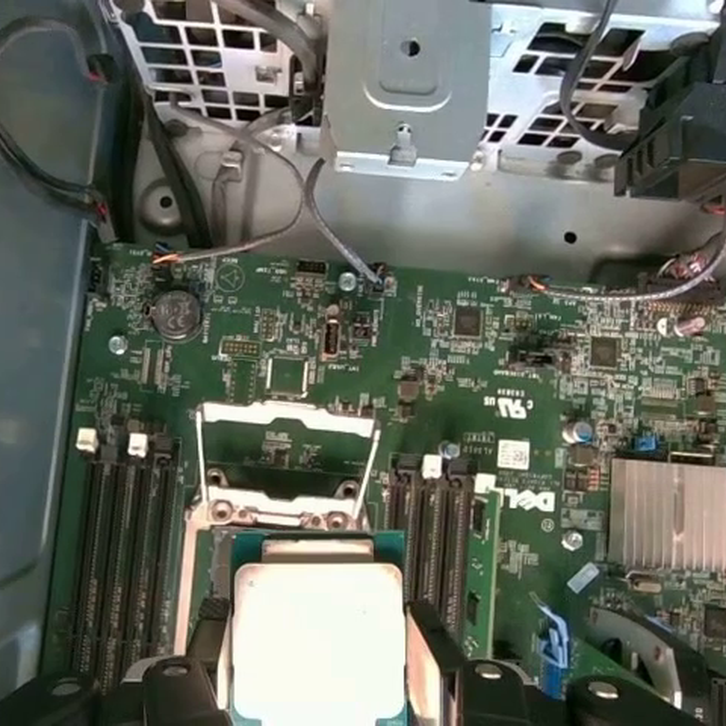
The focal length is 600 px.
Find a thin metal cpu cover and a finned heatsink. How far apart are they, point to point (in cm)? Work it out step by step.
Thin metal cpu cover: pixel (286, 413), depth ≈ 24.3 cm
Finned heatsink: pixel (675, 516), depth ≈ 23.4 cm
Offset in the image plane ≈ 15.9 cm
Depth offset = 24.3 − 23.4 = 0.9 cm
Distance = √(offset in the image plane² + depth offset²) = √(15.9² + 0.9²) = 15.9 cm
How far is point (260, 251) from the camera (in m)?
0.27
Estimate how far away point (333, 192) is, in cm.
27.6
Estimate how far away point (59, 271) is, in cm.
23.3
